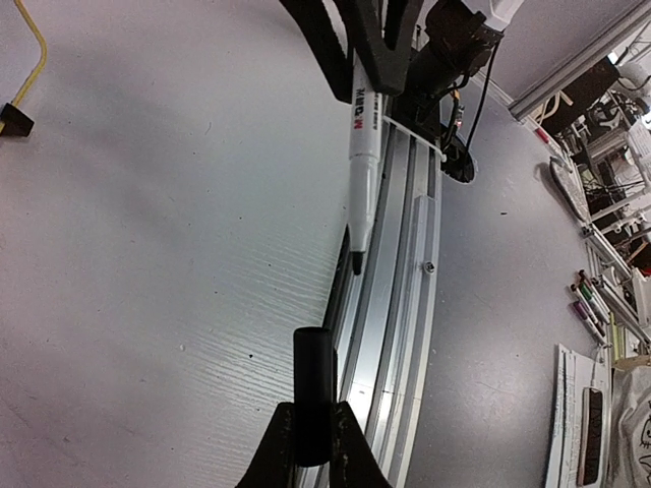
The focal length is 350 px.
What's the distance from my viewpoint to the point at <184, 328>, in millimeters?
218
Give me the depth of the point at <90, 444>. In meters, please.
0.159
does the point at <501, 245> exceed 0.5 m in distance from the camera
no
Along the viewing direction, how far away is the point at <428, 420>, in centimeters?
25.9
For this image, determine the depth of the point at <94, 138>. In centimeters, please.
23.6
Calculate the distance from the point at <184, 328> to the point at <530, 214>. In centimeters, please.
50.6
